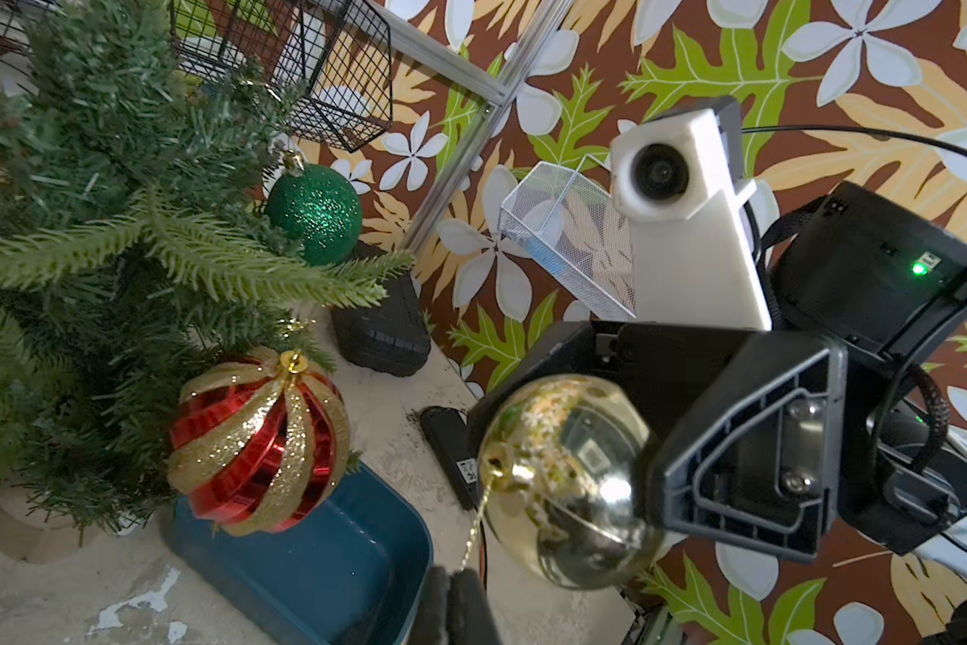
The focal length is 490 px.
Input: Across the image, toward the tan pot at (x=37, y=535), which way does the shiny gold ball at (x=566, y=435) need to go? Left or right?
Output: left
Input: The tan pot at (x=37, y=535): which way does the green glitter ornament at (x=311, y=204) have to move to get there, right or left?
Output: left
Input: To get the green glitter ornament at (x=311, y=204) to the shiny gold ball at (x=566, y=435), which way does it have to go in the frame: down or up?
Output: down
